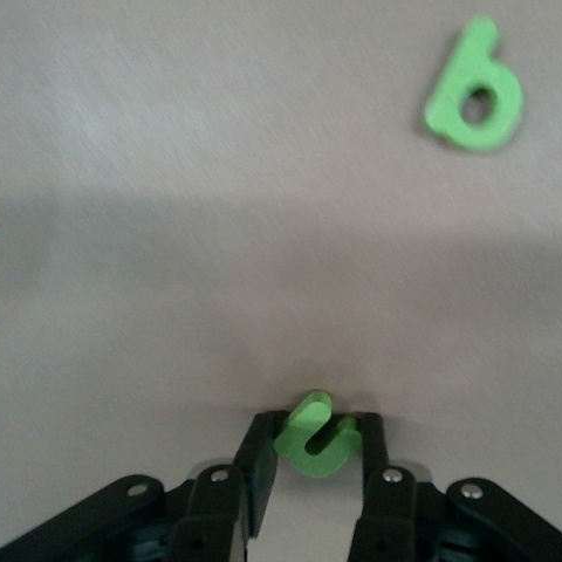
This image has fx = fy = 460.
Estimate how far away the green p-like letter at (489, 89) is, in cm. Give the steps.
Real size: about 2.5 cm
Edges: (443, 66), (522, 106)
Size in pixels = sqrt((522 - 443)^2 + (106 - 66)^2) = 89 px
Depth = focal length * real size / size in pixels = 460 * 2.5 / 89 = 12.9 cm
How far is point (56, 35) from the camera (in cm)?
13.9
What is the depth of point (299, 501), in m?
0.163
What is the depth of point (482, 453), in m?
0.155
